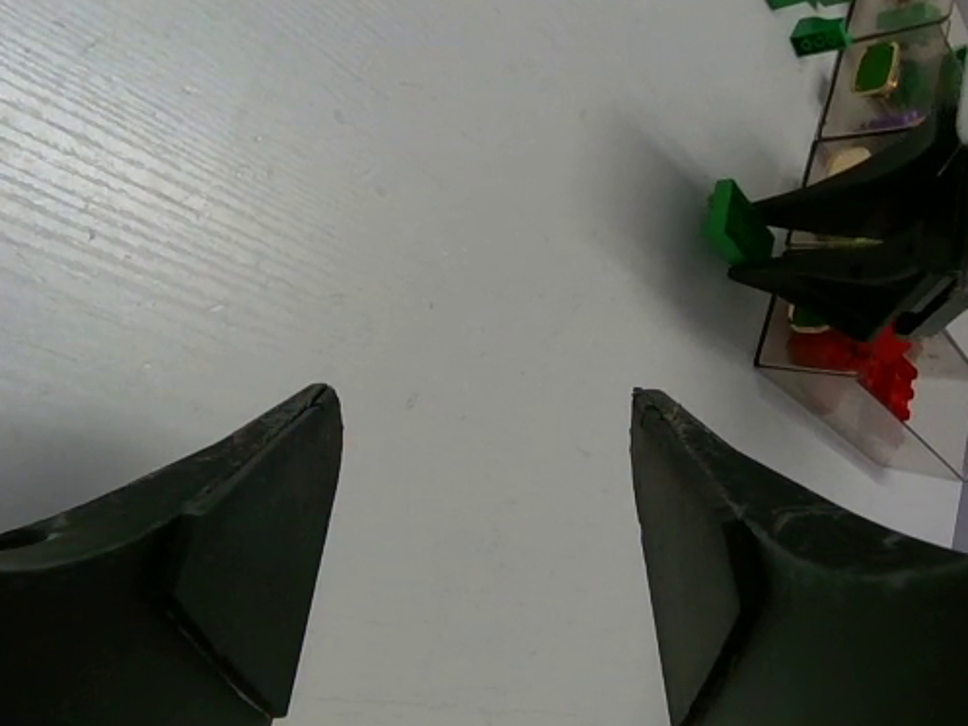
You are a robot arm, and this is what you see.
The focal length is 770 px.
Q: How far in front of the end effector tip, along its axis, is the small green brick at x=735, y=228 (mm)?
A: Approx. 203 mm.
Q: how much to nudge the hand left or right for the small green brick at x=735, y=228
Use mm.
A: Roughly 119 mm right.
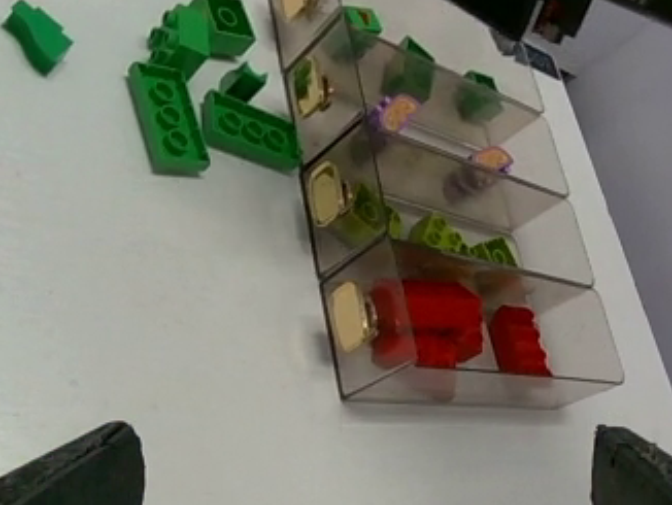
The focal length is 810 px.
Q: How far in front of the end effector tip, along its axis, is the small green plastic brick at x=172, y=137 (mm)?
A: Approx. 300 mm.
Q: how much to nudge the hand left or right for the small green plastic brick at x=172, y=137
Use mm.
A: Roughly 121 mm left.
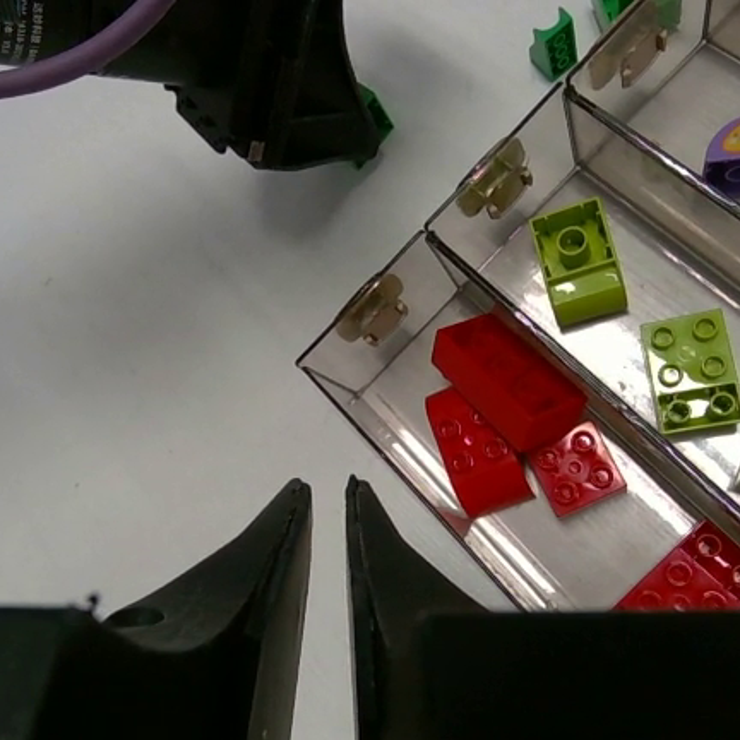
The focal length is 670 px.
Q: How far in front of the end effector tip, along its axis, is the green brick at x=689, y=355 (mm)?
A: Approx. 113 mm.
Q: how much to nudge the hand left or right for the green brick at x=689, y=355
Use mm.
A: Roughly 142 mm right.
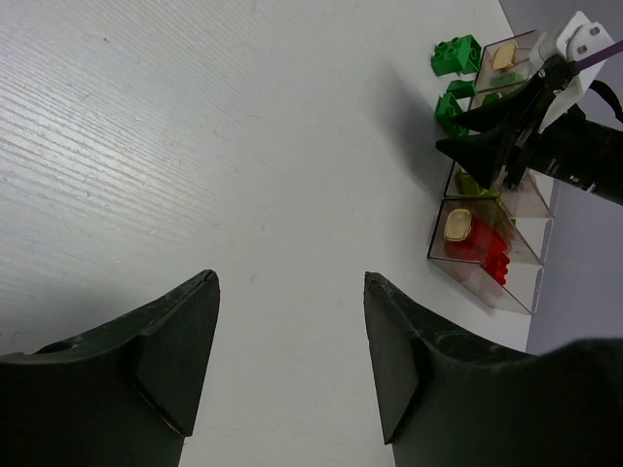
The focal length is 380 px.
Q: How far in front of the end effector tip, along its axis, is the small green brick at x=461, y=89 (mm)?
A: Approx. 337 mm.
Q: how much to nudge the hand left or right for the small green brick at x=461, y=89
Use mm.
A: Roughly 189 mm right.
